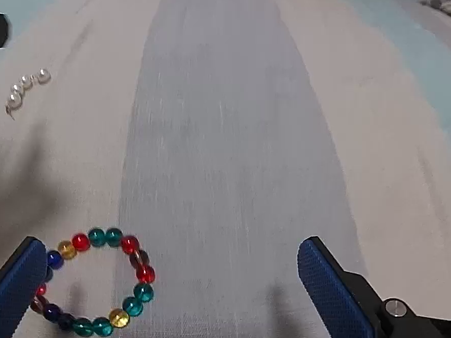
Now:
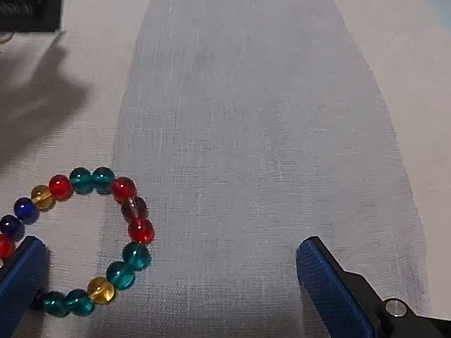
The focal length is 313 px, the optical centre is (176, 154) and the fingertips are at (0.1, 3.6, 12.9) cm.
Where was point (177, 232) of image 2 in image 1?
[171, 275]
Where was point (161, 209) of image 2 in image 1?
[158, 258]
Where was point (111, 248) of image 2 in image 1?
[122, 287]
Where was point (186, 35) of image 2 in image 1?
[173, 104]
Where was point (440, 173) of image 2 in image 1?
[388, 216]
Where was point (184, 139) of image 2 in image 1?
[174, 202]
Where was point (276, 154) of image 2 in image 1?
[247, 211]
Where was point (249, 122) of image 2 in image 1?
[226, 184]
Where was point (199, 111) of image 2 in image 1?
[186, 176]
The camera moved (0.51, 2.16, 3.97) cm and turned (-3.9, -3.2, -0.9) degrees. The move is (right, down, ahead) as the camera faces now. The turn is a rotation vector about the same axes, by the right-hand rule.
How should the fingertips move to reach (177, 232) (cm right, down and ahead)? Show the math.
Match in image 1: (171, 275)
Lens distortion: too large to triangulate
Depth ≈ 11.7 cm
Right of the camera = (x − centre x) × depth ÷ focal length = (177 − 176) × 11.7 ÷ 313 = 0.0 cm
Down from the camera = (y − centre y) × depth ÷ focal length = (232 − 154) × 11.7 ÷ 313 = 2.9 cm
Offset = (right, down, depth) − fingertips = (0.0, 2.9, 11.7) − (0.1, 3.6, 12.9) = (-0.1, -0.7, -1.2) cm
Between the fingers? yes
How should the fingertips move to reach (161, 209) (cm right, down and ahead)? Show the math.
Match in image 1: (158, 258)
Lens distortion: too large to triangulate
Depth ≈ 12.2 cm
Right of the camera = (x − centre x) × depth ÷ focal length = (161 − 176) × 12.2 ÷ 313 = -0.6 cm
Down from the camera = (y − centre y) × depth ÷ focal length = (209 − 154) × 12.2 ÷ 313 = 2.1 cm
Offset = (right, down, depth) − fingertips = (-0.6, 2.1, 12.2) − (0.1, 3.6, 12.9) = (-0.7, -1.5, -0.7) cm
Between the fingers? maybe
